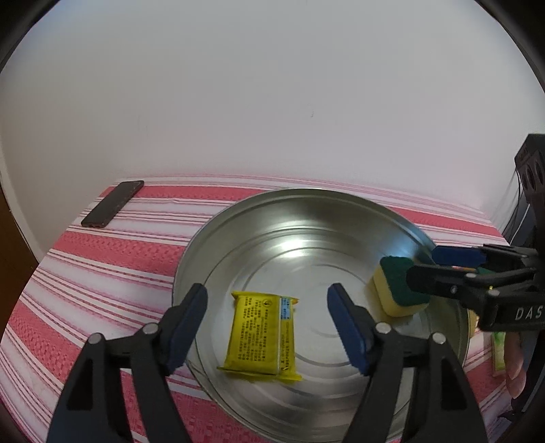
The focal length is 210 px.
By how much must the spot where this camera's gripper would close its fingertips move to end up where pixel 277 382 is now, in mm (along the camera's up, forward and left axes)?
(-85, 4, -8)

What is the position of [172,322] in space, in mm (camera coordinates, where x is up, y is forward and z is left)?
(-38, 76, 40)

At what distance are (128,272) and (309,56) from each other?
457mm

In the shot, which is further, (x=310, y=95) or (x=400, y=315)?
(x=310, y=95)

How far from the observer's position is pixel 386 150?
1.284ft

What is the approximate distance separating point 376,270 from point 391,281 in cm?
2.7

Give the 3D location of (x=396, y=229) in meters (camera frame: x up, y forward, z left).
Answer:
(0.002, 0.229, -0.163)

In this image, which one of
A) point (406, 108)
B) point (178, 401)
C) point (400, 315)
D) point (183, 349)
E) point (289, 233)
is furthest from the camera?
point (406, 108)

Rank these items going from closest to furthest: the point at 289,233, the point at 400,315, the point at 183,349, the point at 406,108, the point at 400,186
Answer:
the point at 183,349
the point at 400,315
the point at 289,233
the point at 406,108
the point at 400,186

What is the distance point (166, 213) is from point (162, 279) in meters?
0.141

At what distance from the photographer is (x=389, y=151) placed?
391 mm

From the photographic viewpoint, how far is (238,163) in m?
0.439

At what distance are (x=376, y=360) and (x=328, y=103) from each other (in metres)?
0.420

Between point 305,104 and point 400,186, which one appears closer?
point 305,104

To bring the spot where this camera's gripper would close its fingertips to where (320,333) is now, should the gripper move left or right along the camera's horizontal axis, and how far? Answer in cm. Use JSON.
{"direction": "right", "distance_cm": 5.0}

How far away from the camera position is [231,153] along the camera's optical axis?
42.5cm

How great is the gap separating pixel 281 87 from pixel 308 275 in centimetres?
34.0

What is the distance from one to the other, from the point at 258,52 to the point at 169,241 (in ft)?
1.201

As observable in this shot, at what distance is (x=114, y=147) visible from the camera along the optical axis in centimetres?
40.4

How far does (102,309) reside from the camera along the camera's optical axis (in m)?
0.167

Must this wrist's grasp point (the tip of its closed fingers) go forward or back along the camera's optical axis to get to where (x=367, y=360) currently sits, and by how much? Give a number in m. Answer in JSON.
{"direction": "back", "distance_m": 0.069}

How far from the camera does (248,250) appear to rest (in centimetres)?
24.2

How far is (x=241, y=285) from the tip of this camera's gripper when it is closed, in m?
0.086

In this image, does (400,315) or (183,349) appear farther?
(400,315)

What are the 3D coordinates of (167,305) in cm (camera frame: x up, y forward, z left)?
(-7.6, 18.8, 10.2)

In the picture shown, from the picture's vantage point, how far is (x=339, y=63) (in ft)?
0.940

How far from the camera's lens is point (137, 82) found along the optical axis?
30.9 centimetres
